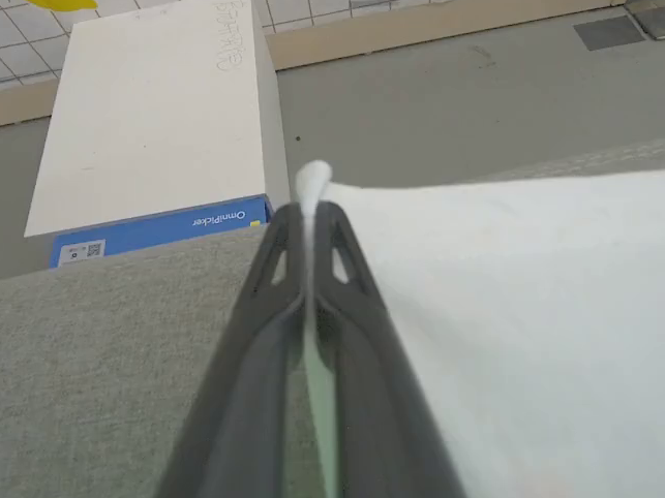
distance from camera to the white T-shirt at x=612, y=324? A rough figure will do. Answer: about 15 cm
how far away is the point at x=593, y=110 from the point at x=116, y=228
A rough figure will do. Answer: about 51 cm
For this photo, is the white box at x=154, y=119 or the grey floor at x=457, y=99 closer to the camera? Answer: the white box
